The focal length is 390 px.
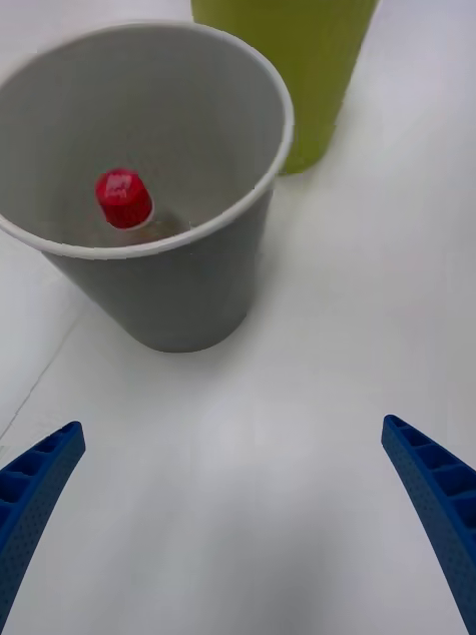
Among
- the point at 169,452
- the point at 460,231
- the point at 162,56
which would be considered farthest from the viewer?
the point at 460,231

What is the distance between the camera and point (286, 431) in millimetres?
387

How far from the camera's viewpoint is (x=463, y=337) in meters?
0.418

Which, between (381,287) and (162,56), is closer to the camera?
(162,56)

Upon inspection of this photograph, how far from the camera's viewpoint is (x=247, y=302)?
1.308 ft

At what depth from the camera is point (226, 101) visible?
31.3cm

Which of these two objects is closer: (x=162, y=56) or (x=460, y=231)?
(x=162, y=56)

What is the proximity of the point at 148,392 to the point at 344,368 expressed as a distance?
20.5 cm

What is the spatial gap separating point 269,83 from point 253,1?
11.7 cm

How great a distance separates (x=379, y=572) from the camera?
1.105 feet

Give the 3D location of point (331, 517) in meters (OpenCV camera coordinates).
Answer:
(0.085, 0.182, 0.355)

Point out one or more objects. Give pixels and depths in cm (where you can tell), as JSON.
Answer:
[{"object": "gray bin", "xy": [189, 298], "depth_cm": 28.3}, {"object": "plastic bottle", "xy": [124, 199]}]

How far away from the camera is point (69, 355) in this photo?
1.393ft

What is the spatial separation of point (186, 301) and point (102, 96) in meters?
0.187

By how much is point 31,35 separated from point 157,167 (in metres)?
0.482

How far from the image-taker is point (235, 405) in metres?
0.400

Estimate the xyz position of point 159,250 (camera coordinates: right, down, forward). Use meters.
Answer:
(-0.041, -0.035, 0.205)

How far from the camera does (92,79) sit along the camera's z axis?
12.05 inches
